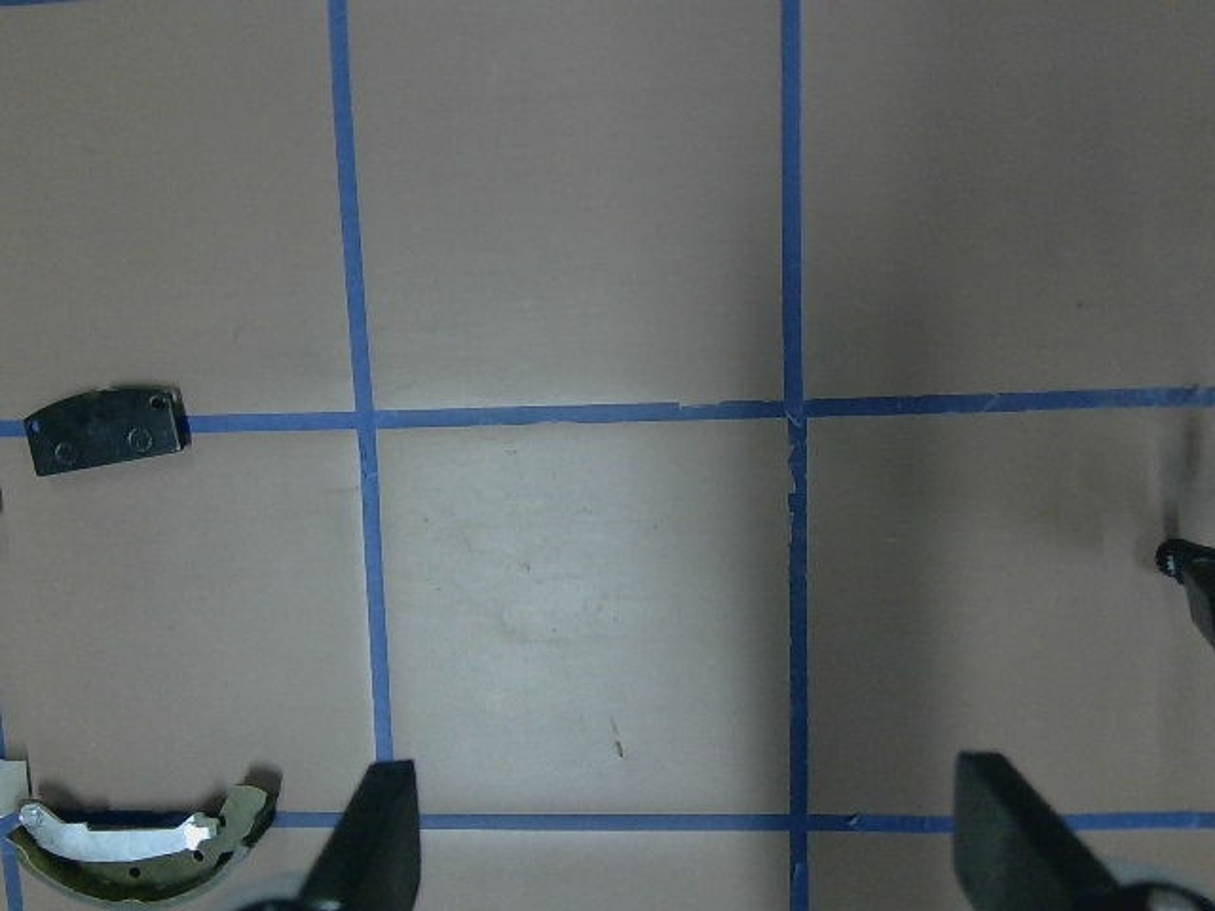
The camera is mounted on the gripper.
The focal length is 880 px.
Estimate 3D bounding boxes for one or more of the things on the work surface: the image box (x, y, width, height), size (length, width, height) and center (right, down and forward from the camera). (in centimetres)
- curved metal brake shoe: [8, 784, 267, 121], [15.9, 6.7, 2.5], [-27.0, 23.0, 52.0] cm

